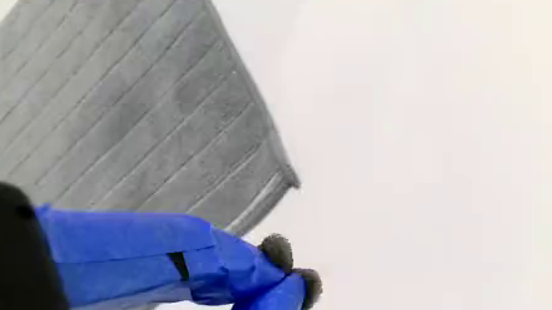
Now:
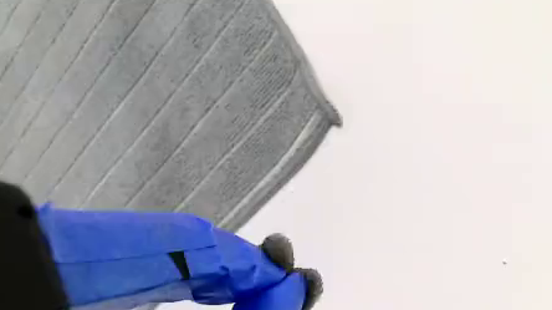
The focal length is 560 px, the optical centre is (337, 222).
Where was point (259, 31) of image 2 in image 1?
[237, 101]
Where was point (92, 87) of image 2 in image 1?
[83, 138]
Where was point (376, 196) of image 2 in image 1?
[321, 253]
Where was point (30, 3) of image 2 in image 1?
[40, 59]
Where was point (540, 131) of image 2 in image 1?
[465, 205]
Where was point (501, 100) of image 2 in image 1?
[435, 176]
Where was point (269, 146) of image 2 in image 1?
[232, 201]
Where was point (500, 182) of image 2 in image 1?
[428, 248]
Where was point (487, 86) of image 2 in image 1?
[425, 163]
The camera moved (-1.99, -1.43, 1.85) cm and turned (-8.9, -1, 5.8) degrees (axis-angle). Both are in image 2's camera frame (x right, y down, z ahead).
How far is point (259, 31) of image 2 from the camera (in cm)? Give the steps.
Same point in image 1: (237, 101)
Lens distortion: small
Corrected for the turn = (237, 101) rotated by (8.9, 1, -5.8) degrees = (226, 18)
Parallax in x = 226 − 259 = -33 px
Pixels from centre = 226 − 337 = -111 px
Depth = (focal length × move right − pixels from centre × move ahead) ÷ parallax = (560 × (-1.99) − (-111) × 1.85) ÷ (-33) = (-1114.4 − (-205.35)) ÷ (-33) = -909.05 ÷ (-33) = 27.5 cm
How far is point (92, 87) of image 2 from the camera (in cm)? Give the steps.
Same point in image 1: (83, 138)
Lens distortion: small
Corrected for the turn = (83, 138) rotated by (8.9, 1, -5.8) degrees = (75, 74)
Parallax in x = 75 − 92 = -17 px
Pixels from centre = 75 − 337 = -262 px
Depth = (focal length × move right − pixels from centre × move ahead) ÷ parallax = (560 × (-1.99) − (-262) × 1.85) ÷ (-17) = (-1114.4 − (-484.7)) ÷ (-17) = -629.7 ÷ (-17) = 37.0 cm
